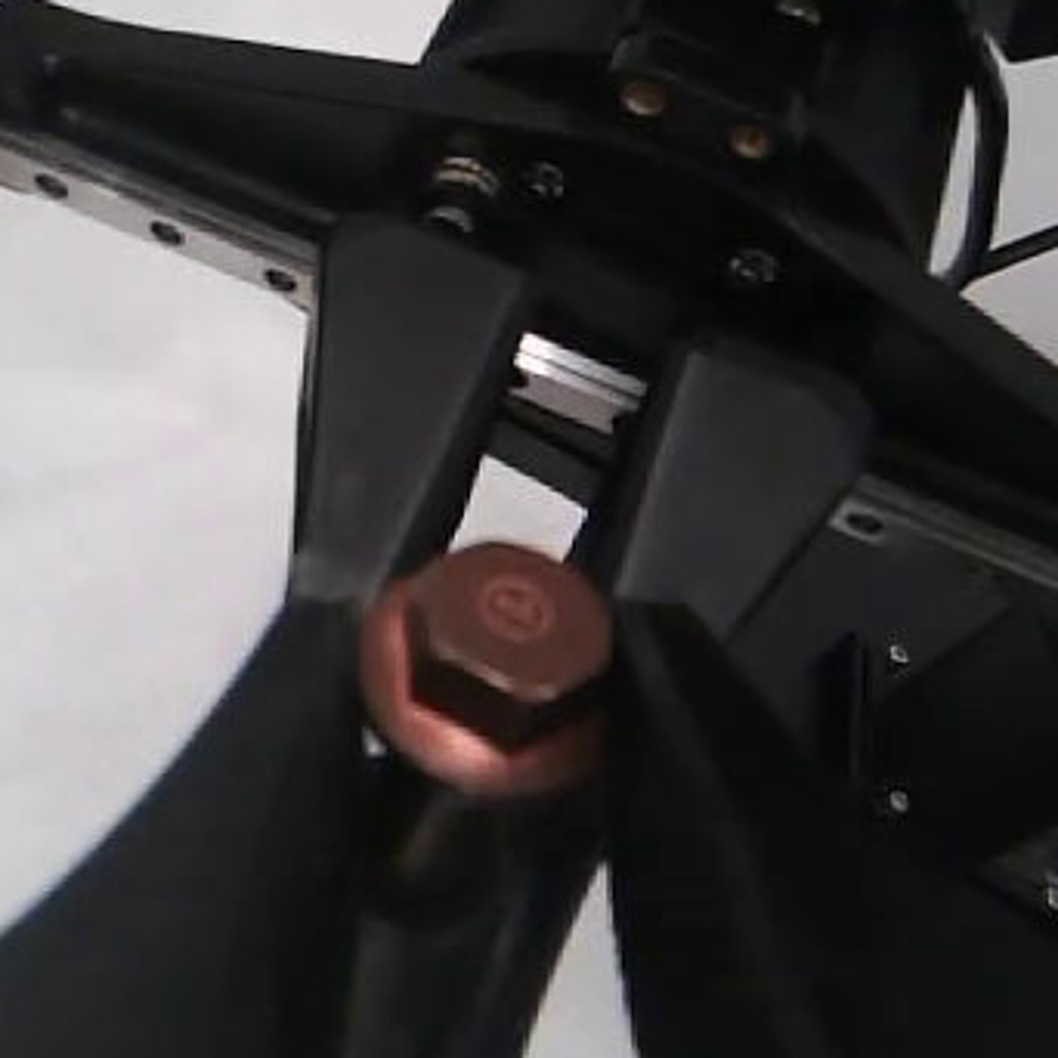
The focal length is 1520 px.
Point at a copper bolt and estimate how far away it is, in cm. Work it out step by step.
Location: (487, 645)
Opposite edges: (487, 546), (487, 796)
Apparent span = 796 - 546 = 250 px
Actual span ~ 1.7 cm
Depth = focal length * actual span / apparent span = 1520 * 1.7 / 250 = 10.3 cm
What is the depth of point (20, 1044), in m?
0.06
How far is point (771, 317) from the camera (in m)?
0.16
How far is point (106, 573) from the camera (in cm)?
44.0
